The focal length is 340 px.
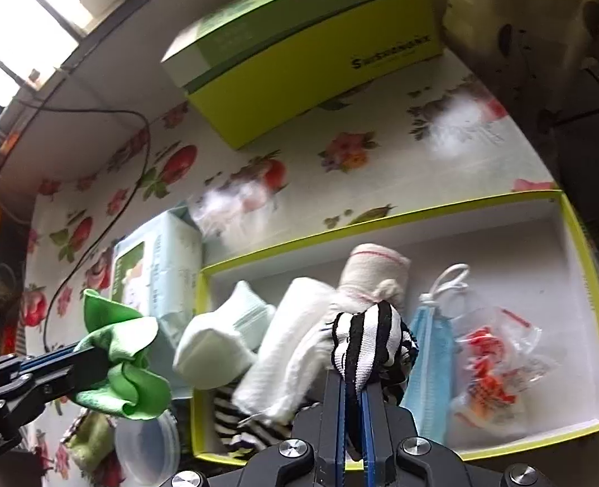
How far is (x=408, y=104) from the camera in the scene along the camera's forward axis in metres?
0.315

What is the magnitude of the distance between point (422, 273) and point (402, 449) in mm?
170

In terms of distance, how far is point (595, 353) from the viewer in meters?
0.140

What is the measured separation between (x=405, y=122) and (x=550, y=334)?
22.8 cm

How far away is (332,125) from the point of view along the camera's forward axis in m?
0.346

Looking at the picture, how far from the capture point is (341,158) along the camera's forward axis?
31.8 centimetres

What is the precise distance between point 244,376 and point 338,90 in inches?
12.24

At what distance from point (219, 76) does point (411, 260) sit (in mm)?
260

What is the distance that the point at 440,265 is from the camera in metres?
0.223

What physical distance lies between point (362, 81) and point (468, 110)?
129 mm

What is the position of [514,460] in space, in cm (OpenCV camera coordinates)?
(12.8, 12.9, 14.6)

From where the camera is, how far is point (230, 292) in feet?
0.972

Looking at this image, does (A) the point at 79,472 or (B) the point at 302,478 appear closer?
(B) the point at 302,478

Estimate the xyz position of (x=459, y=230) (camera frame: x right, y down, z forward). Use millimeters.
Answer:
(112, -11, 224)

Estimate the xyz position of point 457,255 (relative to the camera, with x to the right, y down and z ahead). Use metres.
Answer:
(0.109, 0.006, 0.220)

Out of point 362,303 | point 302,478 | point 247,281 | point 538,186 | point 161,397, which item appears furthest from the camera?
point 247,281

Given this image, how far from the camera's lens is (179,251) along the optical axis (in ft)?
0.973

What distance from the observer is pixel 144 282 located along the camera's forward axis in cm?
26.5

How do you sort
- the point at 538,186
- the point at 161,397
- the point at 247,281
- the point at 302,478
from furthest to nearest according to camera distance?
the point at 247,281
the point at 538,186
the point at 161,397
the point at 302,478

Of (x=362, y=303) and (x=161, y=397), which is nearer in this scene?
(x=161, y=397)

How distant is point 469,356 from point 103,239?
51.0 centimetres

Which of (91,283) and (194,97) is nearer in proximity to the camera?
(194,97)

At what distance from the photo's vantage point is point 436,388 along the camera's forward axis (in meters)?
0.166
